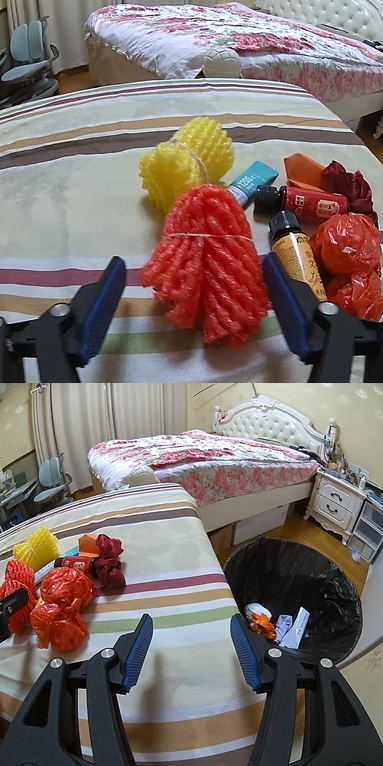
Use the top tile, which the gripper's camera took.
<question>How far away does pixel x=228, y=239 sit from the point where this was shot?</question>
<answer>10.7 cm.</answer>
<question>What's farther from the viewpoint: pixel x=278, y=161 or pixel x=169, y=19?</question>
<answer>Pixel x=169, y=19.</answer>
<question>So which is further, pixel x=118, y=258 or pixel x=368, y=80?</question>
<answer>Pixel x=368, y=80.</answer>
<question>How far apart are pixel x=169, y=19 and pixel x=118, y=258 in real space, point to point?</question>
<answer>130.0 cm.</answer>
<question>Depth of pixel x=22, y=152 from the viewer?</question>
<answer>23.1 cm.</answer>
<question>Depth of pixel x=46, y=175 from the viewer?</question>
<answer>20.2 cm.</answer>
